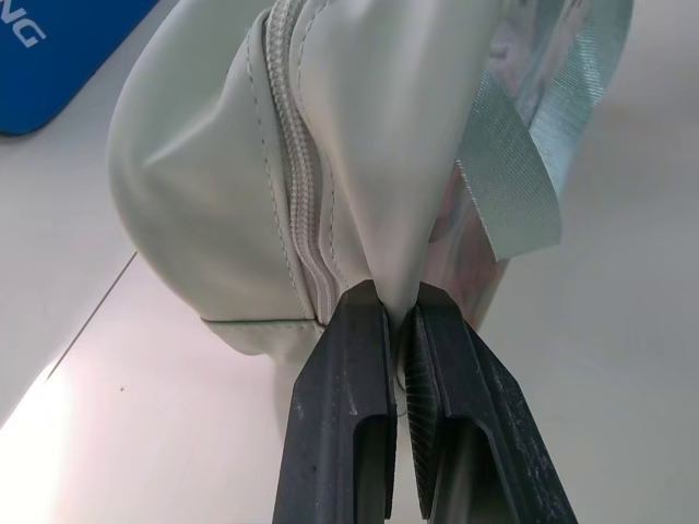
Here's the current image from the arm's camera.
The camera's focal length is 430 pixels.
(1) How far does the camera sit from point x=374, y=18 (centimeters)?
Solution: 7.1 cm
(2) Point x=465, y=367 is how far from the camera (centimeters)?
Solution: 6.7 cm
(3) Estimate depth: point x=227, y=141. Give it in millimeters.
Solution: 90 mm
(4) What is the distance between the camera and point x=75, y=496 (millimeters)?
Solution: 196 mm
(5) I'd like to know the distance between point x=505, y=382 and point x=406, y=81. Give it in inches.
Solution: 2.0 in
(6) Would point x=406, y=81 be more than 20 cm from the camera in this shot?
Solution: no
